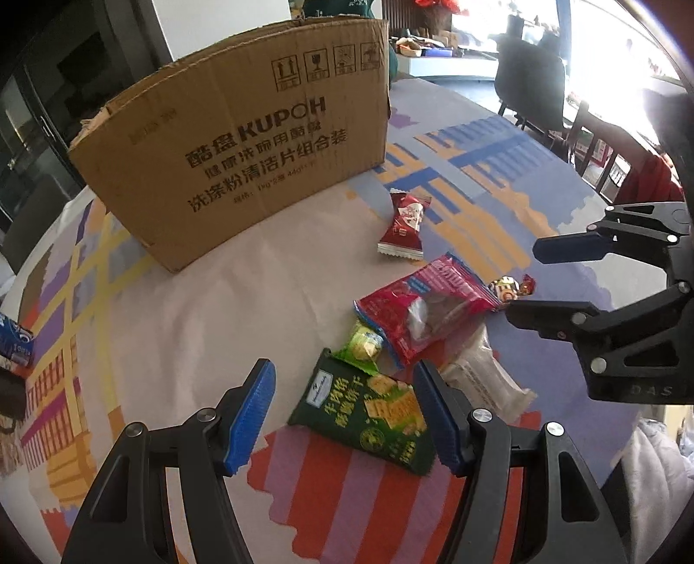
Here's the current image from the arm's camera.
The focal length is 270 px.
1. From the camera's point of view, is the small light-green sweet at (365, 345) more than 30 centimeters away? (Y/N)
N
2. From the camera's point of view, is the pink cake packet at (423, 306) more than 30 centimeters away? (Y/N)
N
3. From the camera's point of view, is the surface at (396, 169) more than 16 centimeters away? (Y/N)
Y
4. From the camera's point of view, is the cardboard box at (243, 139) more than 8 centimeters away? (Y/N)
Y
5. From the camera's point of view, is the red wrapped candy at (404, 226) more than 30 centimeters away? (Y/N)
N
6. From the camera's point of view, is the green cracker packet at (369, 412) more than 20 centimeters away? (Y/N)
N
